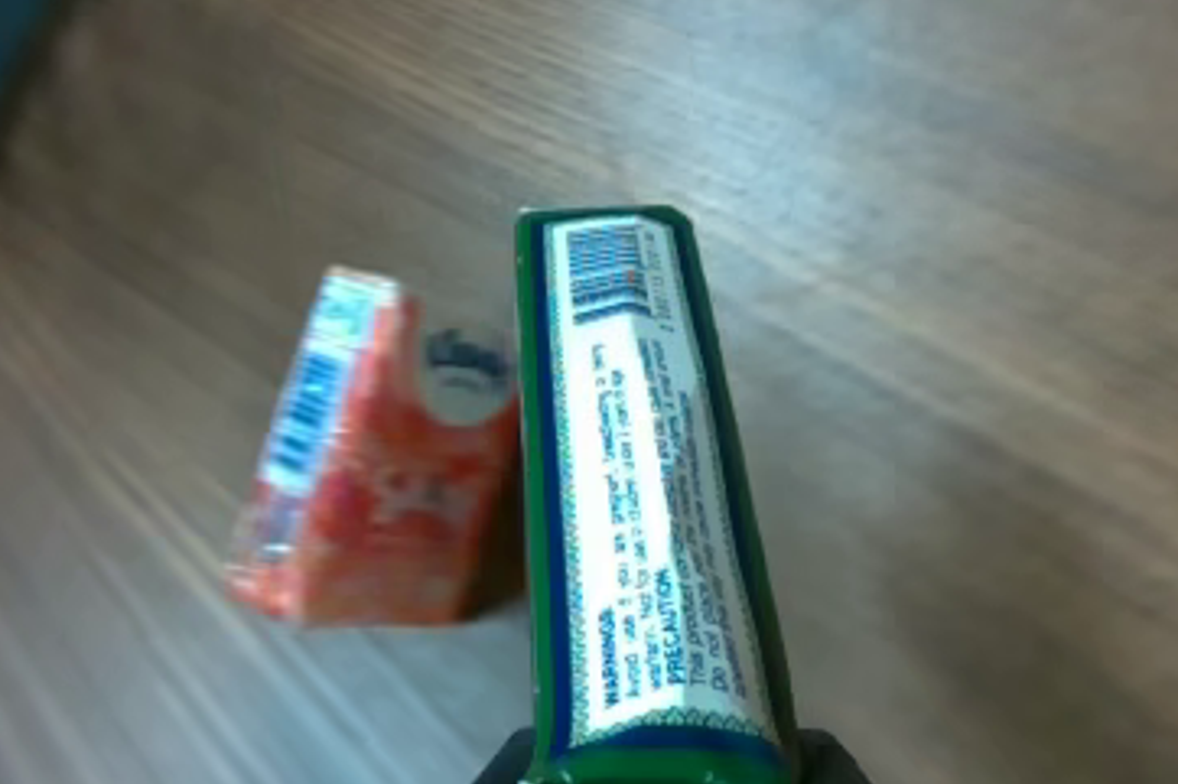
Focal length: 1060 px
I'm curious how wide the orange tissue pack is. Report lengths in m. No need to be exact. Leave out the unit. Answer: 0.05
